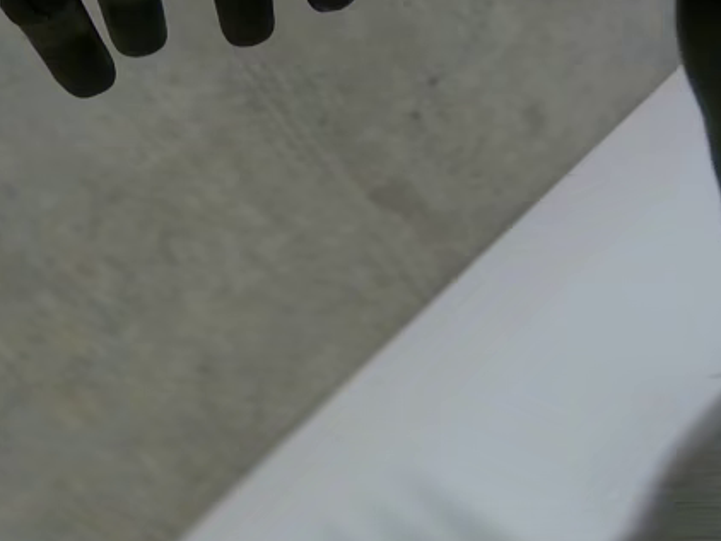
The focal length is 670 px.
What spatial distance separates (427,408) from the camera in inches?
20.36

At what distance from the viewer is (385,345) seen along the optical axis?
2.125ft

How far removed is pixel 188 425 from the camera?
0.585 m

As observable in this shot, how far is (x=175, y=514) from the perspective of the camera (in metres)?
0.582

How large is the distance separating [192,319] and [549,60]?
456 millimetres

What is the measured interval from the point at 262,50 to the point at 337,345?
27.9cm

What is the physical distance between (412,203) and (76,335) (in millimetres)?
328

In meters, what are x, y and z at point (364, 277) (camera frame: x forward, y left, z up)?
(0.641, -0.004, -0.006)

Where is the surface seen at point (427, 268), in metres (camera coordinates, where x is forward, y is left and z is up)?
(0.665, -0.066, 0.002)

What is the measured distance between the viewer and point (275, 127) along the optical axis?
0.606 m

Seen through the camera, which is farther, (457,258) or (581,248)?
(457,258)

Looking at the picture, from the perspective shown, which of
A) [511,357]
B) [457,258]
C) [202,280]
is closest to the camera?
[511,357]

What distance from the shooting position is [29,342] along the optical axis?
21.12 inches

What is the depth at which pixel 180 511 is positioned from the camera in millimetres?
584

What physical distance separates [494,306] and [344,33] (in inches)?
11.42

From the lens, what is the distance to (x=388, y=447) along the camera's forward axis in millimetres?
510

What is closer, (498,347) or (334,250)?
(498,347)

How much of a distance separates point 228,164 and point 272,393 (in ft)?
0.689

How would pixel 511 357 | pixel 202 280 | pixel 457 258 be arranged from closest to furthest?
1. pixel 511 357
2. pixel 202 280
3. pixel 457 258

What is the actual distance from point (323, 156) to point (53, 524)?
0.392 m

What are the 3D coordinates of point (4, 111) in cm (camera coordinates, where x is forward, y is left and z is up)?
(52.5, 28.4, 12.7)

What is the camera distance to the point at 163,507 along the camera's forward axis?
578 mm

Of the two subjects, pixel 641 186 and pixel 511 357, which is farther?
pixel 641 186
